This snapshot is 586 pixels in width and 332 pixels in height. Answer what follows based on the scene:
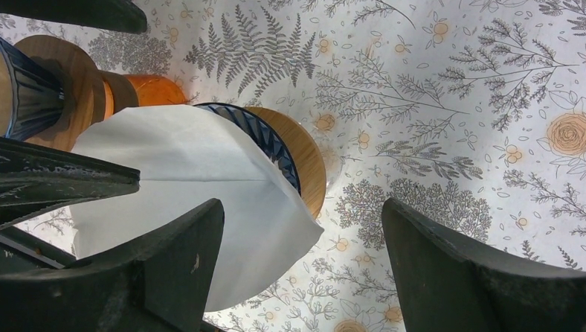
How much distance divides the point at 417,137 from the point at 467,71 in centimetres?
7.9

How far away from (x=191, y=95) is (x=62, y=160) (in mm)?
284

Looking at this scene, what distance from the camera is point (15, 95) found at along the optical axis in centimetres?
19.6

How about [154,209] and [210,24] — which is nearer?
[154,209]

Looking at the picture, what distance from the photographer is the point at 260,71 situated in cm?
36.2

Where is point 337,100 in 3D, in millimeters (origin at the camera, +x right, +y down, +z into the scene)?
(48, -70, 343)

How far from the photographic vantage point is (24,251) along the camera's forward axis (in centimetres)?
47.3

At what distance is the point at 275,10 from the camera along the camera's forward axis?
35.3 cm

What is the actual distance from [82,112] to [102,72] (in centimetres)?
6.5

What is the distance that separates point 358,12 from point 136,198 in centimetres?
28.4

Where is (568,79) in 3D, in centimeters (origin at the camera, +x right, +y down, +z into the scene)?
(25.7, -8.1, 28.7)

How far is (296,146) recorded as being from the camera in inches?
8.17

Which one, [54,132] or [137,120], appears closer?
[137,120]

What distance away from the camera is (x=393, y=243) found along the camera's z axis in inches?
5.04

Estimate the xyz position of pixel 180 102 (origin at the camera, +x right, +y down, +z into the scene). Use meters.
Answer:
(-0.133, -0.075, 0.384)

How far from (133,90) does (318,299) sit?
0.295 m

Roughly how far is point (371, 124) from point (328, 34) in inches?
4.19

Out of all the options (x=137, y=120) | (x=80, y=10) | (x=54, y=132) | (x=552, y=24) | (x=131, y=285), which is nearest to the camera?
(x=131, y=285)

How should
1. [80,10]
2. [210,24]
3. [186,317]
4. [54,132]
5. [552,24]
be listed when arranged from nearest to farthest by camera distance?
[186,317]
[80,10]
[54,132]
[552,24]
[210,24]

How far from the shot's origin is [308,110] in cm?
35.2

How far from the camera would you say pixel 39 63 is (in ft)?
0.853

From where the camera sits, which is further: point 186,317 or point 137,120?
point 137,120

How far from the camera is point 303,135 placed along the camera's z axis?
207 millimetres
